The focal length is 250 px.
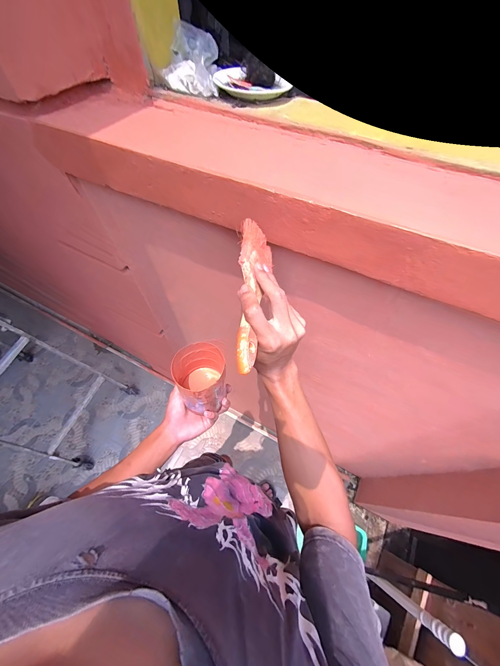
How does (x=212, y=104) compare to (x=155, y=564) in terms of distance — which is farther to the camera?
(x=212, y=104)

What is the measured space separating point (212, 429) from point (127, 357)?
27.91 inches

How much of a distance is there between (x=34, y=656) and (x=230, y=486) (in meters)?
0.291

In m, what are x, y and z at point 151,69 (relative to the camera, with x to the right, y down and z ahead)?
(-0.169, -0.451, 0.435)

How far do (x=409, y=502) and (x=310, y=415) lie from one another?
2.796 feet

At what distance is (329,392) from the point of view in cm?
66.7

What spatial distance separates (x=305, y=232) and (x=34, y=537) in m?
0.390

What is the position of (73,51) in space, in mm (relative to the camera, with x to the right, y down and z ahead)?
(-287, -458, 414)

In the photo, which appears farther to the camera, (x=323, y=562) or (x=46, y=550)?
(x=323, y=562)

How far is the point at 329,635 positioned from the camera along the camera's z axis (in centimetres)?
22.4

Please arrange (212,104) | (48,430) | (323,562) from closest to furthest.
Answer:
(323,562), (212,104), (48,430)

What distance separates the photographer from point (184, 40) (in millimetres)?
445

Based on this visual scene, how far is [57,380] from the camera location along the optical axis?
1.484 metres

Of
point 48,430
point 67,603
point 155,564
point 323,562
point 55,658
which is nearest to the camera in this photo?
point 55,658

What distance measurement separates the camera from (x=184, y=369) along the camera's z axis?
0.465m

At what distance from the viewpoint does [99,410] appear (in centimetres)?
140.1

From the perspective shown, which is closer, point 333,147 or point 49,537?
point 49,537

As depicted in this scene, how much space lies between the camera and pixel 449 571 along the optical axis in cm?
101.1

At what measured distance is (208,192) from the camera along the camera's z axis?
35.0cm

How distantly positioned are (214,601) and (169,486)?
138 mm

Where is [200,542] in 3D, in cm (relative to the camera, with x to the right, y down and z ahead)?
(-4.8, 20.2, 24.5)

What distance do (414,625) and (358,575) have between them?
1032 mm

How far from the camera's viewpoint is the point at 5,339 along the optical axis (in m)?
1.364
